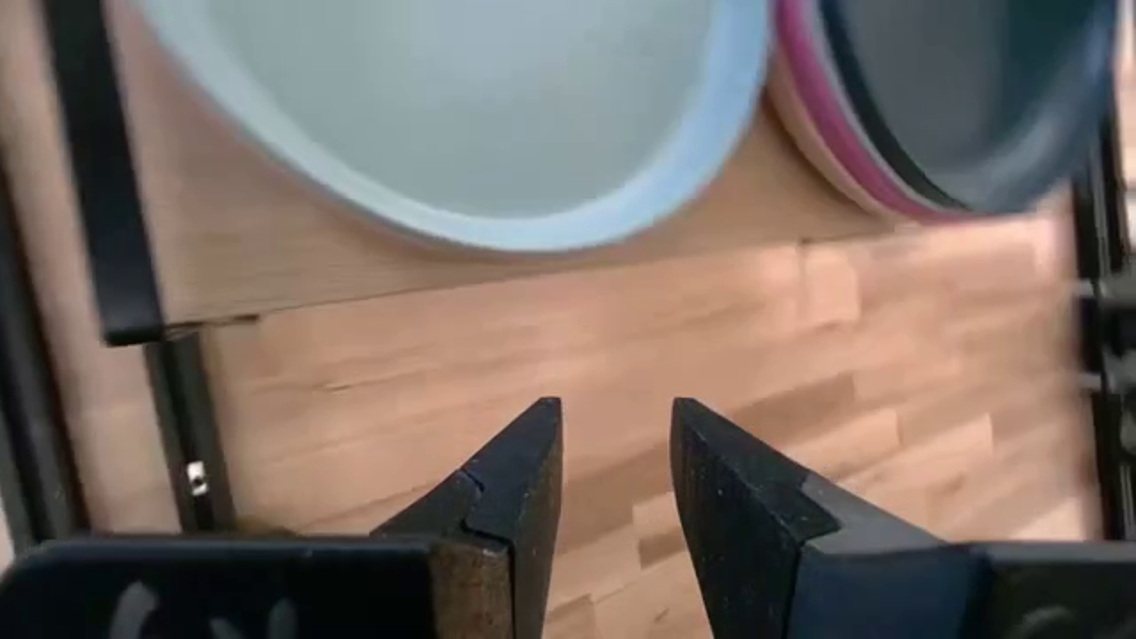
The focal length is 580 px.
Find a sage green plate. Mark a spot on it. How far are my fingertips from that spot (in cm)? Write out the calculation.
Where the fingertips would meet: pixel (625, 425), depth ≈ 11.0 cm
Sage green plate: pixel (480, 89), depth ≈ 17.5 cm
Ahead = object depth - fingertip depth = 17.5 - 11.0 = 6.5 cm
Right of the fingertips ≈ -3.8 cm
Down from the fingertips ≈ -9.1 cm
Straight-line distance = √(ahead² + right² + down²) = √(6.5² + (-3.8)² + (-9.1)²) = 11.8 cm
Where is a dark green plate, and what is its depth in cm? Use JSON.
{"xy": [961, 80], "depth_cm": 25.1}
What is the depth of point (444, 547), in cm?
3.6
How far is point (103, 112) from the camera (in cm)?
11.6
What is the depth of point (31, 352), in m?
0.242
